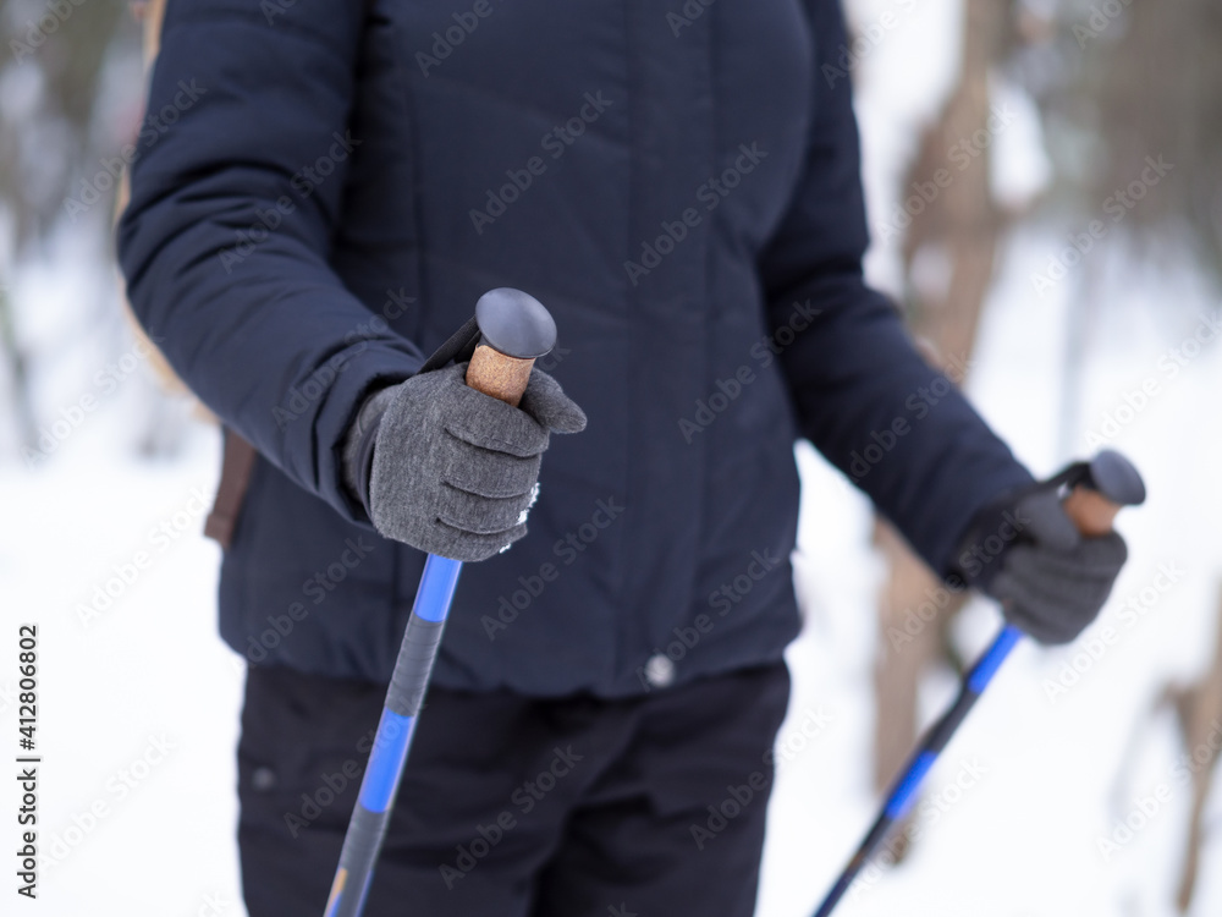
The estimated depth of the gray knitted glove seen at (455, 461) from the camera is 0.872 meters.
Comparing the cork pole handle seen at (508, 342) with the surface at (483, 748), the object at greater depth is the surface at (483, 748).
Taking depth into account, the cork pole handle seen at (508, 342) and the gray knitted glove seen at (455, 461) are 0.072 meters apart.
